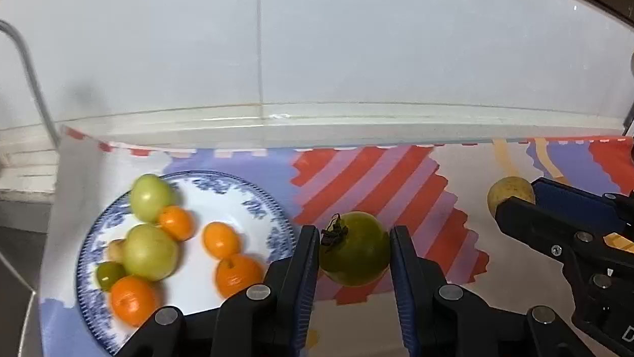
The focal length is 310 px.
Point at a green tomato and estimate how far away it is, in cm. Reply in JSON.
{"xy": [356, 248], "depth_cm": 10.7}
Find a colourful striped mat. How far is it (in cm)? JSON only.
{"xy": [388, 176], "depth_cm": 35.7}
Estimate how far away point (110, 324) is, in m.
0.163
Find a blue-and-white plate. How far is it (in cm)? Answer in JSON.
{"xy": [262, 204], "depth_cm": 28.9}
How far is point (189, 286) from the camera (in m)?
0.217
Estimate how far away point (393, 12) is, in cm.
29.7
